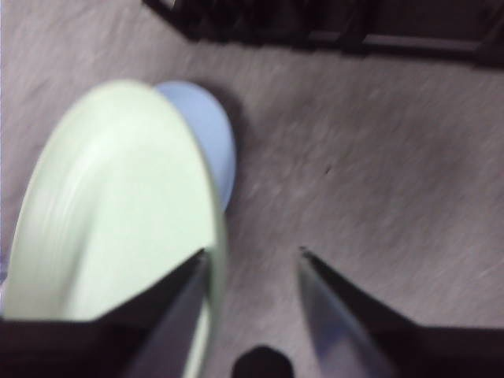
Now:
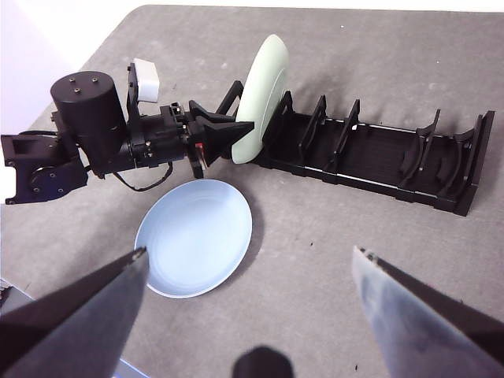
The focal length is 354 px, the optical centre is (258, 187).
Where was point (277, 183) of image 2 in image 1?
[271, 71]
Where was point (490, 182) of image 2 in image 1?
out of view
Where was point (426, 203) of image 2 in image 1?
out of view
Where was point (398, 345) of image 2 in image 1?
on the gripper
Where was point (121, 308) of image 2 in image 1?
on the gripper
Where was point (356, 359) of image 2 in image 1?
hidden
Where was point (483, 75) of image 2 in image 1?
out of view
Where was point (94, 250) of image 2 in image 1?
hidden
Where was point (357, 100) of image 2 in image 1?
out of view
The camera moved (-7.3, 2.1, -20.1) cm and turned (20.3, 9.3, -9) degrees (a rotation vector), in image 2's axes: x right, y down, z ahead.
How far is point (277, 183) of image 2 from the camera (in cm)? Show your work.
In image 1: (271, 71)
Lens distortion: small
With the camera's turn undone = (271, 71) rotated by (-20.3, -9.3, 9) degrees = (221, 199)
Disparity in x = 221 - 277 = -56 px
Pixels from centre = 221 - 258 = -37 px
Depth = (focal length * move right - pixels from centre * move ahead) / disparity = (354 * (-7.3) - (-37) * (-20.1)) / (-56) = (-2584.2 - 743.7) / (-56) = -3327.9 / (-56) = 59.4 cm
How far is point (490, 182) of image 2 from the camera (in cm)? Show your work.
In image 1: out of view, so can't triangulate
Estimated depth: about 49.1 cm
